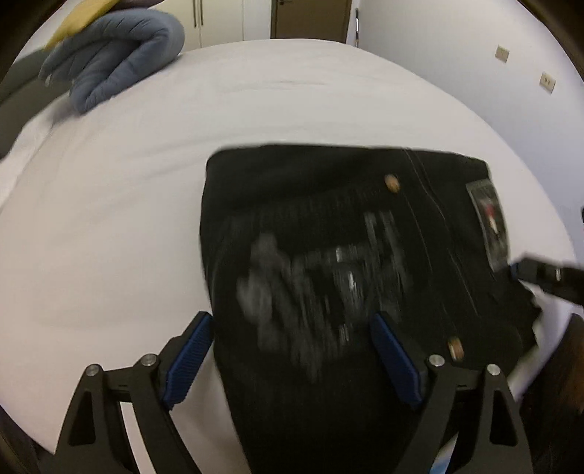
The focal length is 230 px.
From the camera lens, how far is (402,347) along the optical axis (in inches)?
3.01

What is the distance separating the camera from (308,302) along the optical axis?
111mm

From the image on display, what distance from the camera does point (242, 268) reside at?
0.121 m

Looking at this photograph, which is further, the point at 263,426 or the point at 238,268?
the point at 238,268

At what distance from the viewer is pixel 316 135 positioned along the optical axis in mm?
213

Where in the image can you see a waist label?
[489,222]

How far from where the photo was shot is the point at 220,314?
0.112 metres

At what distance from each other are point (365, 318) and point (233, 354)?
2.76 inches

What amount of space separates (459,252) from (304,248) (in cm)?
10.9

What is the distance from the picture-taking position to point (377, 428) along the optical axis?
0.074 meters

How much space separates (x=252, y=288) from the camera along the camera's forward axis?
0.116 metres

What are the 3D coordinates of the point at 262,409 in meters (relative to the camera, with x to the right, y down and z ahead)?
(-0.014, 0.081, 0.084)

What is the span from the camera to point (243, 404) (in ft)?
0.280

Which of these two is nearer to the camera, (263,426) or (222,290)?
(263,426)

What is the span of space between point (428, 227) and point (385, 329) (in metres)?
0.083

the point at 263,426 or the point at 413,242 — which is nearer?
the point at 263,426

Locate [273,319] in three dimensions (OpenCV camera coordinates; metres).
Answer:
(-0.009, 0.041, 0.108)

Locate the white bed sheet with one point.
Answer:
[126,218]

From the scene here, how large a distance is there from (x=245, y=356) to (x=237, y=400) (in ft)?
0.079
